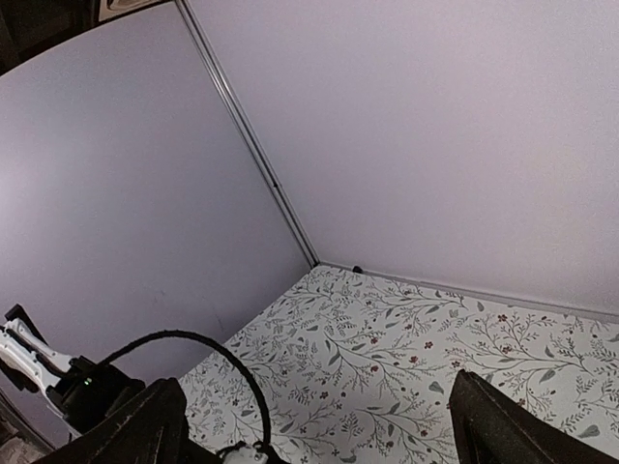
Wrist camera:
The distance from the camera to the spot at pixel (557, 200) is 15.7 inches.
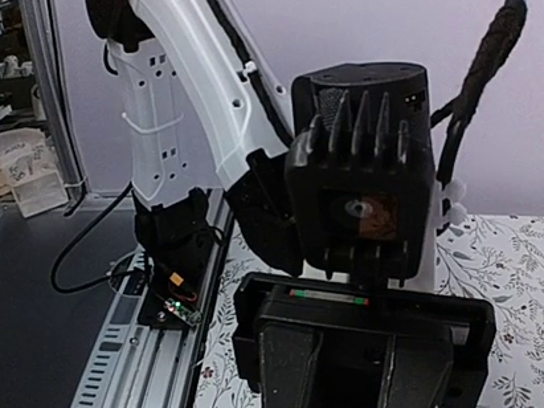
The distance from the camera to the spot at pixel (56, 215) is 30.0 inches.
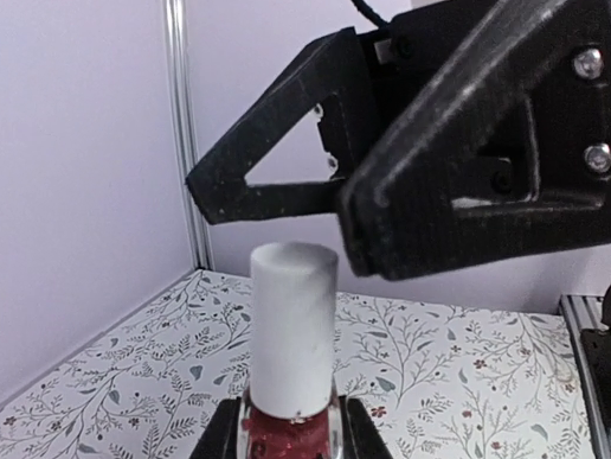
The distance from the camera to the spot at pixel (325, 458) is 2.7 inches.
